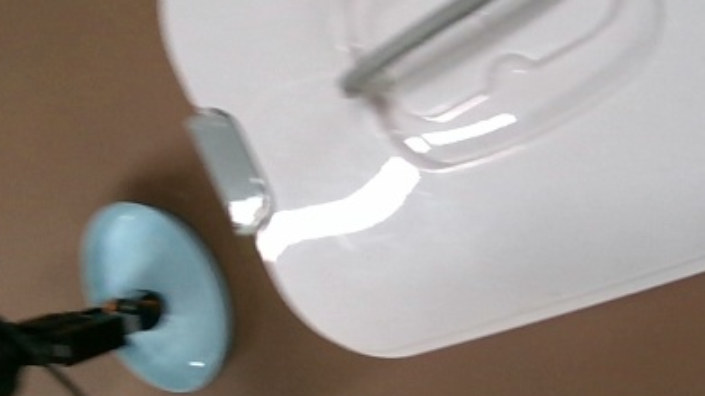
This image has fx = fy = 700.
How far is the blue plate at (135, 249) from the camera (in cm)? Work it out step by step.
Real span ≈ 18.4 cm
Edge pixels: (109, 206), (207, 382)
Apparent span = √((207 - 109)² + (382 - 206)²) = 201 px
Depth = focal length × real span / apparent span = 700 × 18.4 / 201 = 64.1 cm
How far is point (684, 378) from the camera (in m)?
0.422
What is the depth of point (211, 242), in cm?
60.1
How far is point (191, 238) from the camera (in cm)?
59.5
